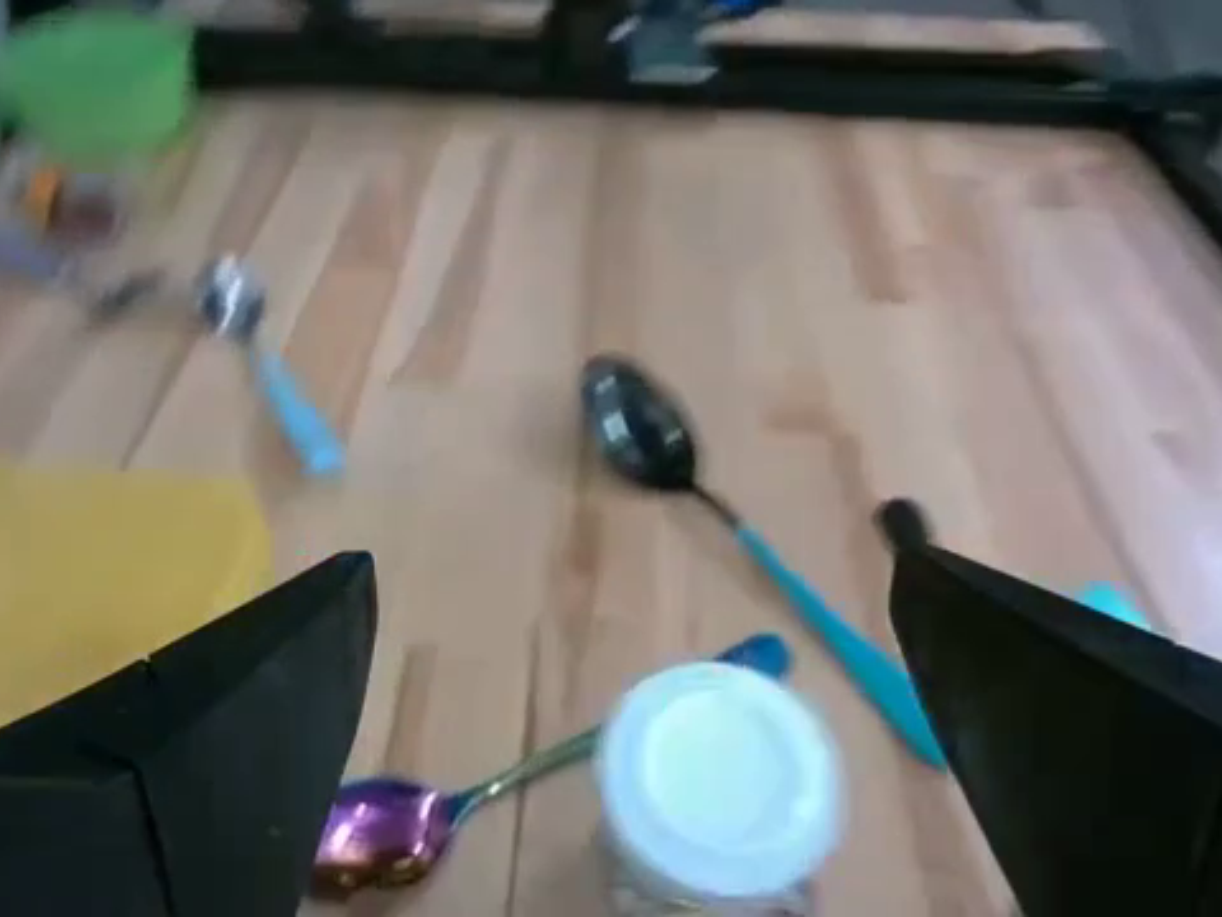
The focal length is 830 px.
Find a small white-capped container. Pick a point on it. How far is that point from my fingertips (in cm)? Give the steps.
Where the fingertips would meet: pixel (657, 596), depth ≈ 10.9 cm
Small white-capped container: pixel (719, 760), depth ≈ 15.4 cm
Forward = object depth - fingertip depth = 15.4 - 10.9 = 4.5 cm
Right of the fingertips ≈ 1.6 cm
Down from the fingertips ≈ 3.8 cm
Straight-line distance = √(forward² + right² + down²) = √(4.5² + 1.6² + 3.8²) = 6.1 cm
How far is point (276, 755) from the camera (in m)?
0.080
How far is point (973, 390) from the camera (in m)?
0.380
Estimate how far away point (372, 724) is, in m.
0.271
